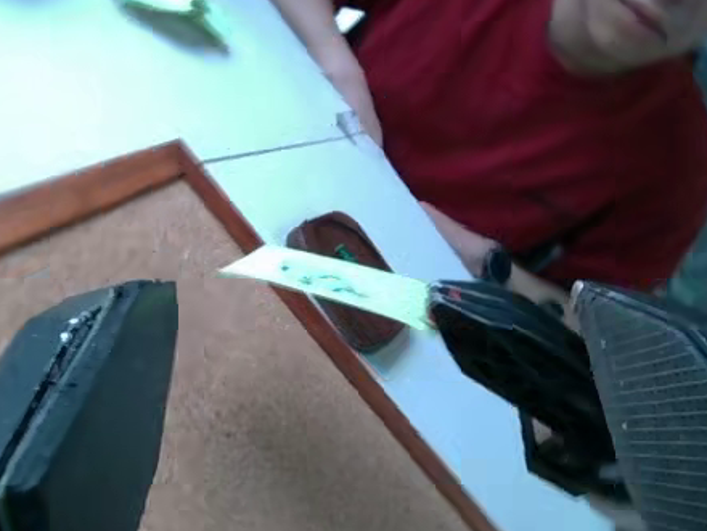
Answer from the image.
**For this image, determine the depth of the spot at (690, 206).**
About 80 centimetres.

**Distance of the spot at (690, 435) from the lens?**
It's 8 centimetres away.

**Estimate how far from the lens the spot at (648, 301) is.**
About 9 centimetres from the camera.

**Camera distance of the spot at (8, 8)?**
Its depth is about 31 centimetres.

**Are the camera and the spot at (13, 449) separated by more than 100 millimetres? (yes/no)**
No.

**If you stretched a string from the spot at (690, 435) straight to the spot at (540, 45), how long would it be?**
~69 centimetres

